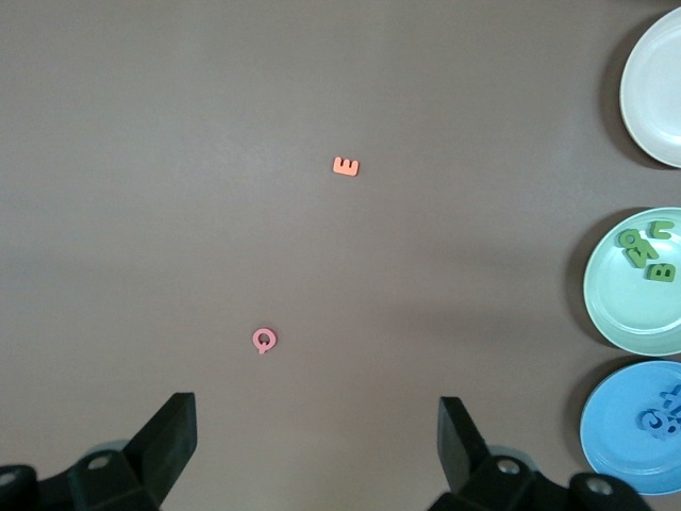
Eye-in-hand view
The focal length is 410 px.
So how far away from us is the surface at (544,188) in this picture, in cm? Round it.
55 centimeters
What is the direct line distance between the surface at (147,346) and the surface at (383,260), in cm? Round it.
37 centimeters
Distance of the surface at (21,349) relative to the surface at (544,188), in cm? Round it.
80 centimeters
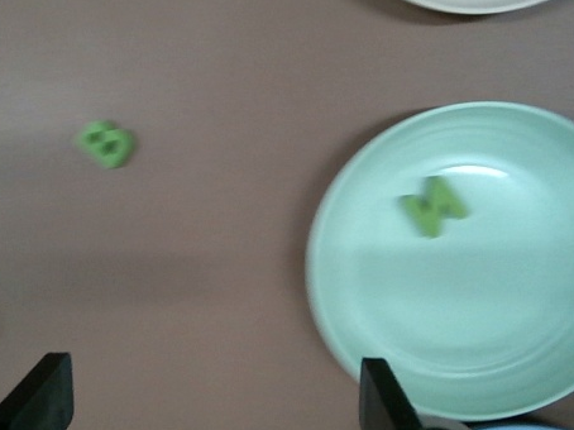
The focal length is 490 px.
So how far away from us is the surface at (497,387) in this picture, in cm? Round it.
32 centimeters
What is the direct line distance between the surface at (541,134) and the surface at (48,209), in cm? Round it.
31 centimeters
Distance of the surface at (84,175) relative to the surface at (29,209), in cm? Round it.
4 centimeters
